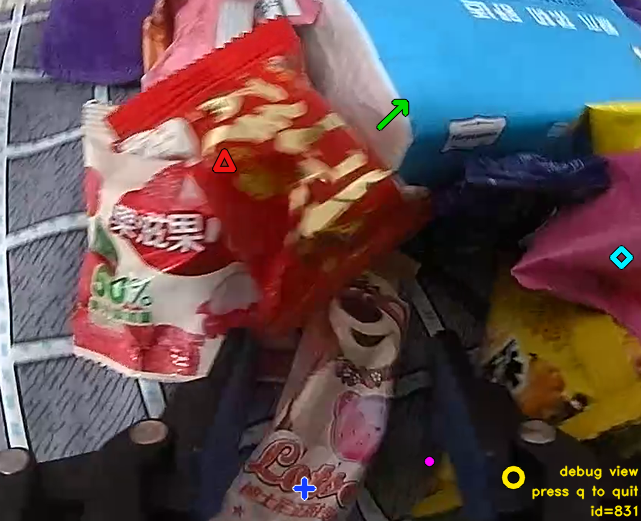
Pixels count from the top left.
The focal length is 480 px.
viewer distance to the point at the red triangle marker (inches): 3.6
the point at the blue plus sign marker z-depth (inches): 3.7
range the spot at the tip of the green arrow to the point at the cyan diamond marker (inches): 2.4
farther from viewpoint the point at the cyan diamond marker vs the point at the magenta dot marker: point at the magenta dot marker
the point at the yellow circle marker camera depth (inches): 2.7
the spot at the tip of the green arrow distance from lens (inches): 4.2
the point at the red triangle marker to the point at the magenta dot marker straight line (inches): 3.6
